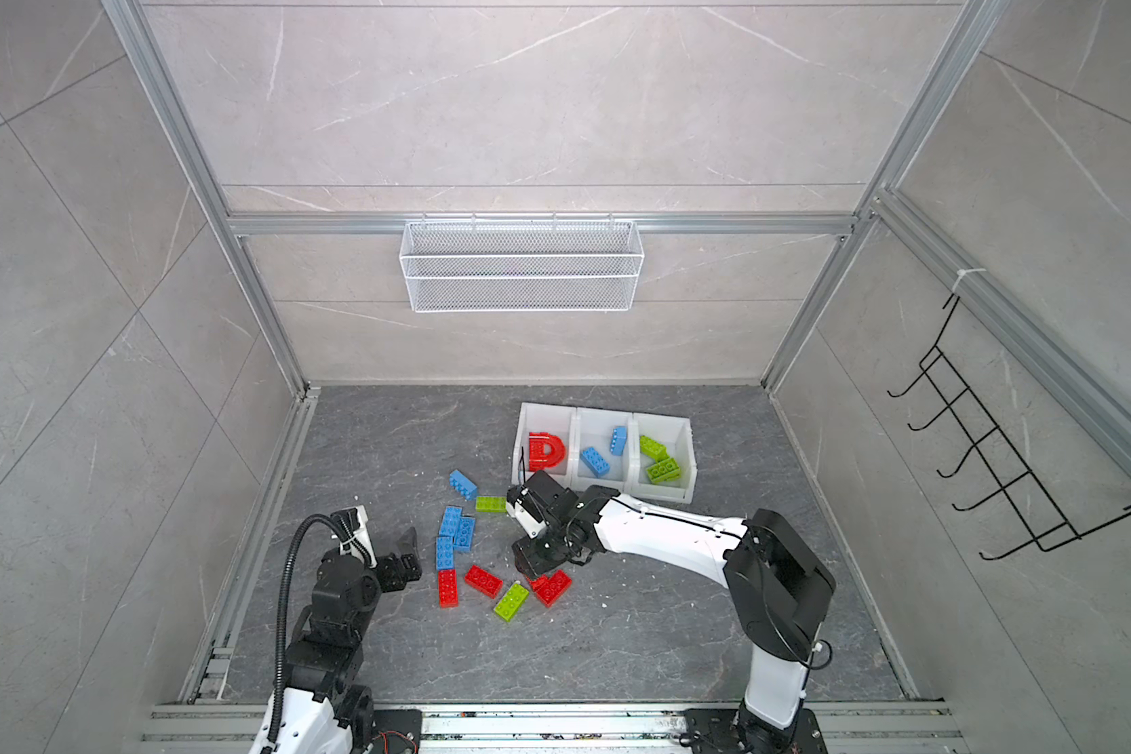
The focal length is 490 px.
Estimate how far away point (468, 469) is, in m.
1.070
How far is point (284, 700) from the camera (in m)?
0.542
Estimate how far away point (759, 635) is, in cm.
51.0
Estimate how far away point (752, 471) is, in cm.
107.6
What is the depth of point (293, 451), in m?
1.128
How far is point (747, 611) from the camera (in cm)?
49.6
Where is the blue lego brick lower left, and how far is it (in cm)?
(445, 543), 93.9 cm
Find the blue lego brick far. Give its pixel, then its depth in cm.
(466, 487), 101.1 cm
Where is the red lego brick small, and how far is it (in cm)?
(486, 582), 89.1 cm
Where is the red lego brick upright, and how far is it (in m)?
(448, 582), 0.894 m
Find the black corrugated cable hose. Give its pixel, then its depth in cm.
(323, 518), 62.3 cm
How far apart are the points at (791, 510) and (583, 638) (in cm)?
51.7
